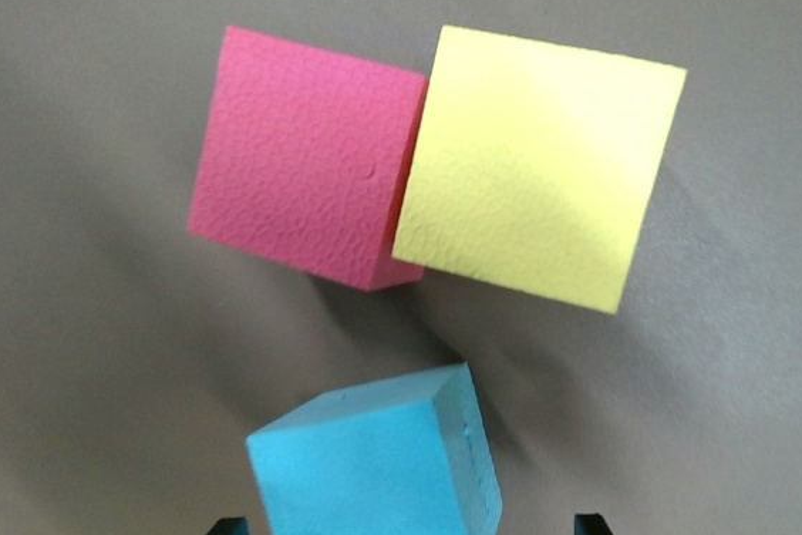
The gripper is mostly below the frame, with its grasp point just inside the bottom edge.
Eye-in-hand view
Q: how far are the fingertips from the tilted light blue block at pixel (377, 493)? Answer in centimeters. I'd put it at 1.8 cm.
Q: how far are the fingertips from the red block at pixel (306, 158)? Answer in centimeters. I'd put it at 11.0 cm.
